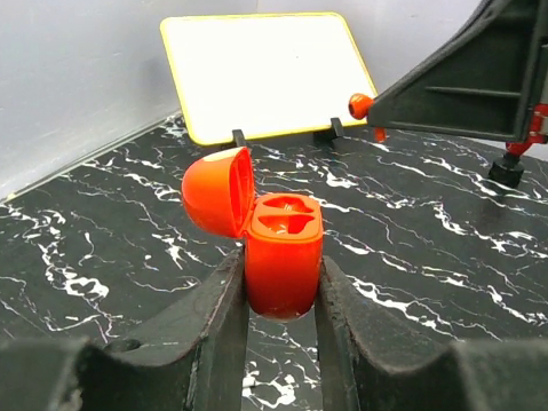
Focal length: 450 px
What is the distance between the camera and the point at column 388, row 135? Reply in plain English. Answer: Measured from the camera, the point at column 388, row 135 is 0.689 m away.
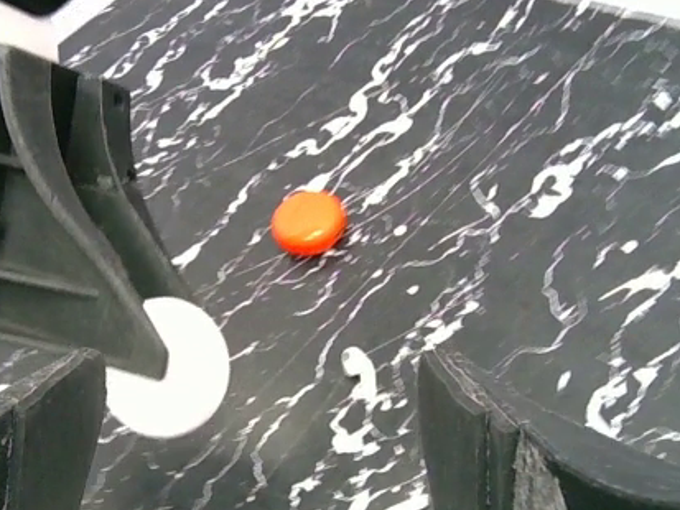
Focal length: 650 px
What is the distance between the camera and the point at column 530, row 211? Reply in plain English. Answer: Measured from the camera, the point at column 530, row 211 is 0.418 m away.
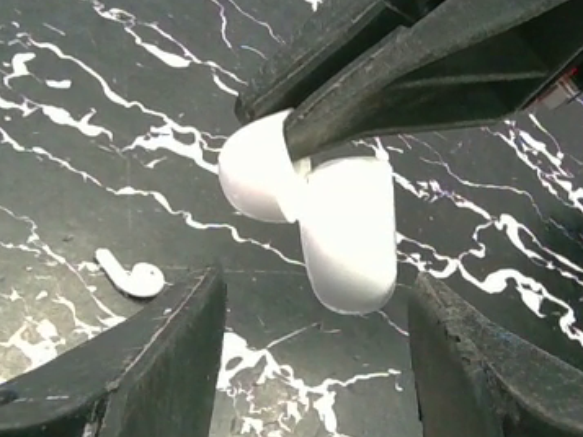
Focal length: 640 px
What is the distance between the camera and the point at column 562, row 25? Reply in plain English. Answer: Measured from the camera, the point at column 562, row 25 is 0.156 m away.
